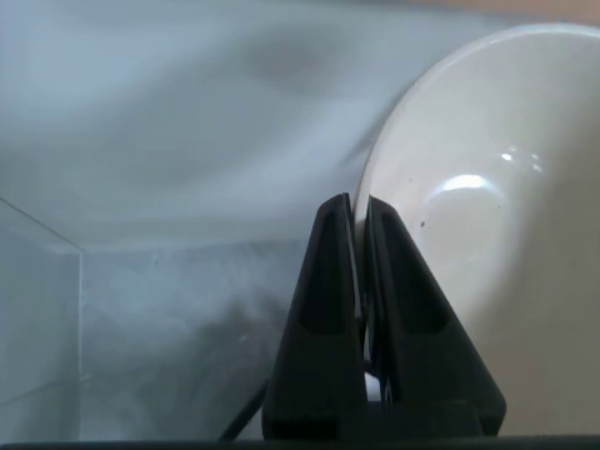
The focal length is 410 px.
Operator: Which is the far one, the surface at (x=429, y=205) or the surface at (x=210, y=271)? Reply in plain English.
Robot: I think the surface at (x=210, y=271).
Operator: Please determine whether the surface at (x=149, y=269) is closer to the camera than the bowl near (x=554, y=238).
Robot: no
Operator: How far is the surface at (x=429, y=205) located from the bowl near (x=554, y=238) in centimeters? Reply in plain English.
Robot: Around 5.9 centimetres.
Operator: Next: the surface at (x=116, y=400) or the surface at (x=516, y=281), which is closer to the camera? Reply in plain English.
Robot: The surface at (x=516, y=281), I think.
